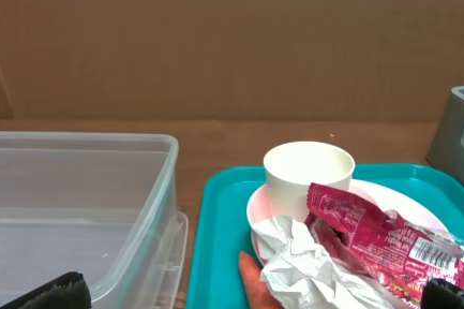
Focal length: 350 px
Judging by the image, which way, down or up, should the orange carrot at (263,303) go to reach the red wrapper?
up
To place the red wrapper at the orange carrot, which direction across the image would it travel, left or right?
left
